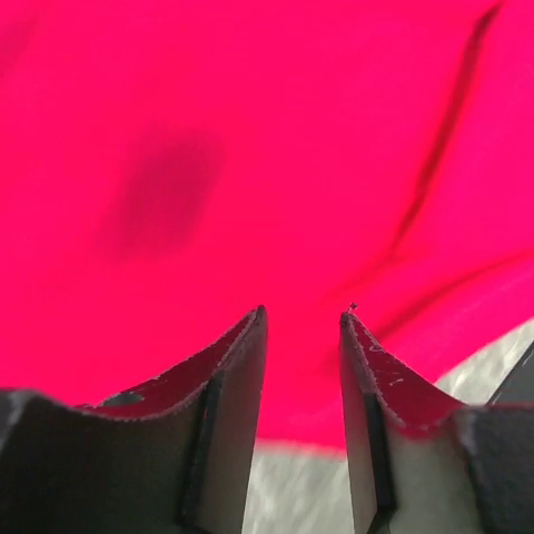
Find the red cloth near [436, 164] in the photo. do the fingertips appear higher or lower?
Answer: Lower.
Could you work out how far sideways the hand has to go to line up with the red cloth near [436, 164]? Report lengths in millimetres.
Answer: Right by 90 millimetres.
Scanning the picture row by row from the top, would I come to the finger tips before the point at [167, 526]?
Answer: Yes.
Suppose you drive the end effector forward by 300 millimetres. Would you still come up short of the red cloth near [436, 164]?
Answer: No.
